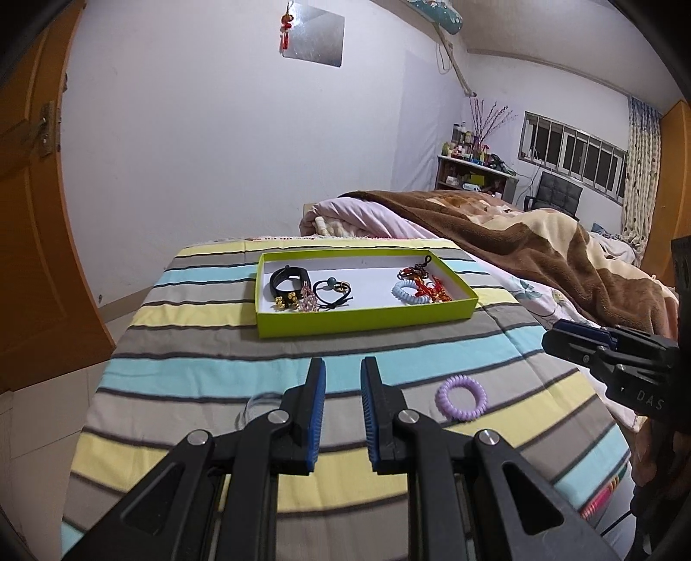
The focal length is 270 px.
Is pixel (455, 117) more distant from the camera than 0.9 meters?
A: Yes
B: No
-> A
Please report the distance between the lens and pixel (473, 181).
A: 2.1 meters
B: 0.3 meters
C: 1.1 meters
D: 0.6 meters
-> A
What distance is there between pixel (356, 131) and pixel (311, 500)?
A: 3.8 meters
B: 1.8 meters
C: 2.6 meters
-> B
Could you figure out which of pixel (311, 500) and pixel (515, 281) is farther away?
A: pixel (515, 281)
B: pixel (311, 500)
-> A
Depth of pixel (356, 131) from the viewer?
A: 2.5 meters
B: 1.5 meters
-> B
